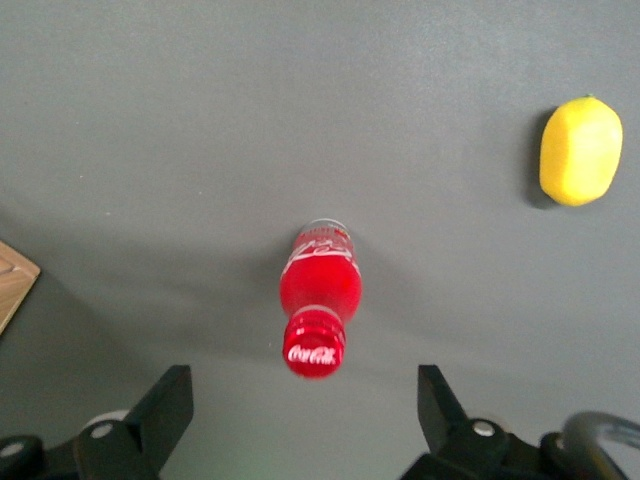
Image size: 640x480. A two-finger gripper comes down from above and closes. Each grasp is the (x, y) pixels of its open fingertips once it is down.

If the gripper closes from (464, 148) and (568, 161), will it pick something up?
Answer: No

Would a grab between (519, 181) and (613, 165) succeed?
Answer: Yes

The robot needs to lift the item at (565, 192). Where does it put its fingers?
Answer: [[515, 153], [620, 161]]

